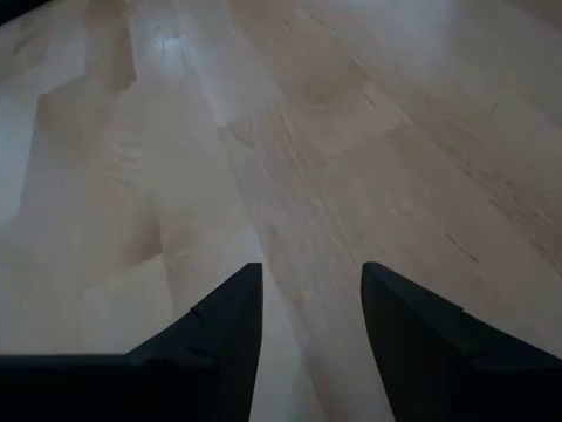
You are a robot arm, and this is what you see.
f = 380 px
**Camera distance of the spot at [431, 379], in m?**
Depth: 0.067 m.

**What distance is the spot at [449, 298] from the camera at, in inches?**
It's roughly 5.0 in from the lens.

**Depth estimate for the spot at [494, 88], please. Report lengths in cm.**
Around 17.6 cm.

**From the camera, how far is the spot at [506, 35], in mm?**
Around 195 mm.

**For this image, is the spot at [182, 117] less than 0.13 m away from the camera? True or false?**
False

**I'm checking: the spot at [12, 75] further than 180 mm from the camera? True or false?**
True

